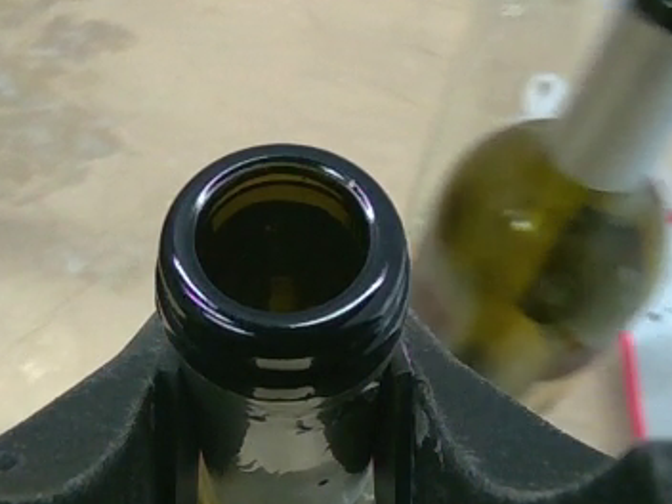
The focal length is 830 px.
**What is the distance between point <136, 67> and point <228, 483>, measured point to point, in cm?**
42.9 centimeters

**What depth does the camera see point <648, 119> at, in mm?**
198 millimeters

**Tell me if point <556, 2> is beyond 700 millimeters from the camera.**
no

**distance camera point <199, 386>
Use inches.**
4.1 inches

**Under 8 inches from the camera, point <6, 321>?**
no

